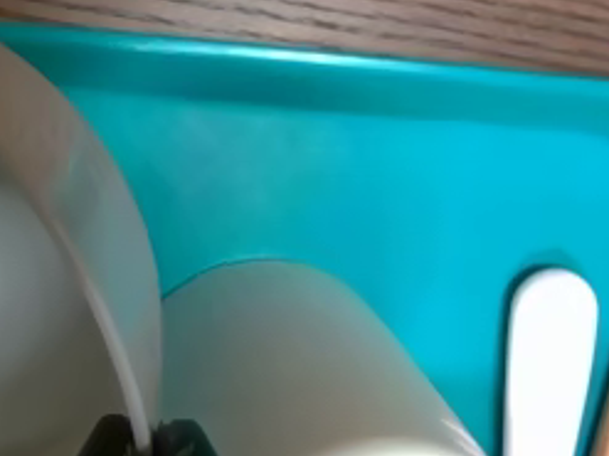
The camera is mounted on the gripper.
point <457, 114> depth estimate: 210mm.
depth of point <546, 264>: 229mm.
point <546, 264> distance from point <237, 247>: 83mm.
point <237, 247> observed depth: 205mm.
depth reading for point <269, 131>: 201mm.
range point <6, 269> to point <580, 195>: 154mm.
